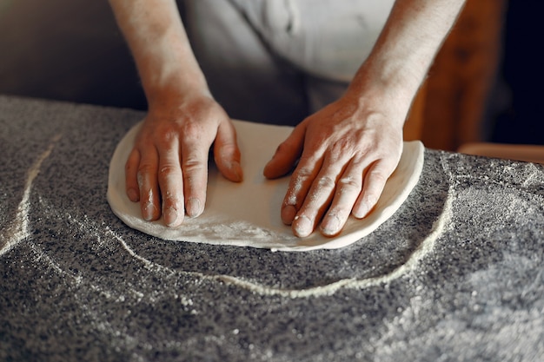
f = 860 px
Taking its longest dimension, the raw dough disc measures about 33.0 cm.
The camera is separated from the raw dough disc by 95.2 cm.
